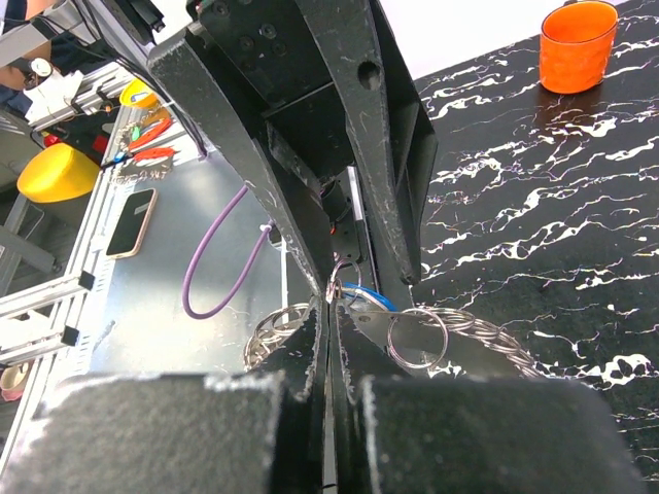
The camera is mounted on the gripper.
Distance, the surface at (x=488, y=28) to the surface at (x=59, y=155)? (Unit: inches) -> 88
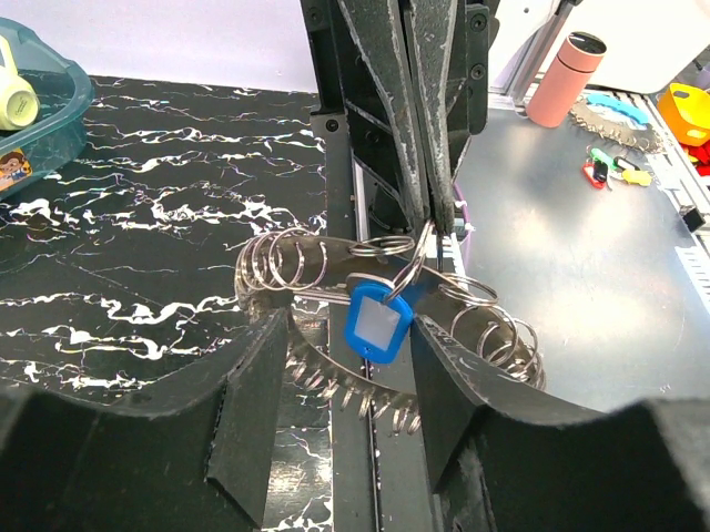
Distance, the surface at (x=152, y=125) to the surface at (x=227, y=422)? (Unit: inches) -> 25
